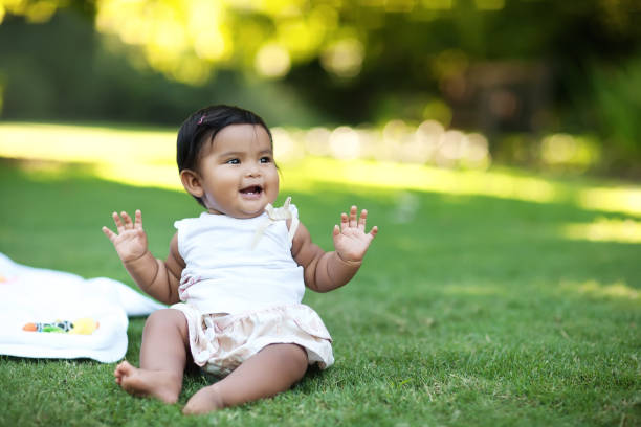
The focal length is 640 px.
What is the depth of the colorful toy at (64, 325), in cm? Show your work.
Opposite edges: (22, 326), (98, 326)
Physical size ≈ 28.3 cm
Size in the image = 98 − 22 = 76 px
Distance = focal length × physical size ÷ size in the image = 640 × 28.3 ÷ 76 = 238.3 cm
